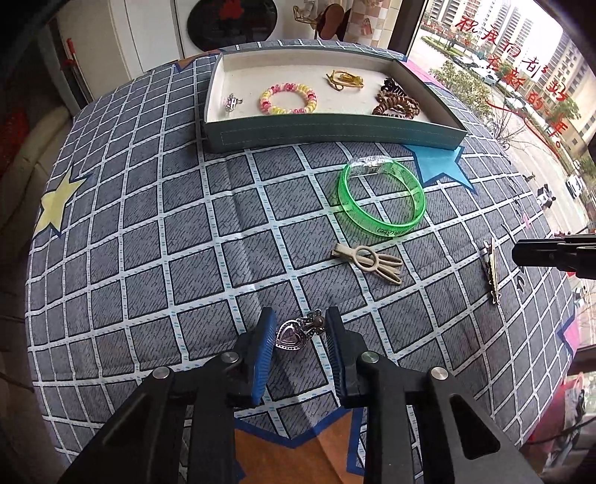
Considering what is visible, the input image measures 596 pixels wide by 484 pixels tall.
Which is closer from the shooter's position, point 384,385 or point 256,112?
point 384,385

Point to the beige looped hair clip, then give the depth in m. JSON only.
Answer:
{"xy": [368, 258], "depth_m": 0.158}

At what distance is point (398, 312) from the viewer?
0.483 feet

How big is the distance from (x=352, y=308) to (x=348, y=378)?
81mm

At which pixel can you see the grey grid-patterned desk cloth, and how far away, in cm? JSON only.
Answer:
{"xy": [148, 231], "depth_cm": 15.5}

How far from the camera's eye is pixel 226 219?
16.4 cm

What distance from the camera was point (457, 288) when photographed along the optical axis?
158 mm

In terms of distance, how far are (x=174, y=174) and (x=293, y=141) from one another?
11.4cm

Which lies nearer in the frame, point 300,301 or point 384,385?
point 384,385

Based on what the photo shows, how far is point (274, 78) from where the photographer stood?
244 mm

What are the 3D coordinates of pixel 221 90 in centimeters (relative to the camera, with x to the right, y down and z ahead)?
(-10.3, -21.2, 22.8)

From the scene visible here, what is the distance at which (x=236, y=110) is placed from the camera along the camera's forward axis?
8.29 inches

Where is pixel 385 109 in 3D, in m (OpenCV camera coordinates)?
(0.101, -0.172, 0.220)

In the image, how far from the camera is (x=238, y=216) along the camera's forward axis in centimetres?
16.5

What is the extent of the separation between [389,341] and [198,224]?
161 mm

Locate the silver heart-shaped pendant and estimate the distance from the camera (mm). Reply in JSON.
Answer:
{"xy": [292, 334], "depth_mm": 137}

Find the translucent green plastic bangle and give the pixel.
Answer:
(381,203)

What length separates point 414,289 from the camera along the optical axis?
15.4 centimetres

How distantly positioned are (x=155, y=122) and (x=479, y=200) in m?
0.396

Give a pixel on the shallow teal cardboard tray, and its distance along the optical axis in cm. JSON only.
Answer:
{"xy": [327, 128], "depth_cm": 18.4}

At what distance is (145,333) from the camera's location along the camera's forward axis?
0.417ft

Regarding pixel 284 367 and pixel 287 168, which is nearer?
pixel 284 367
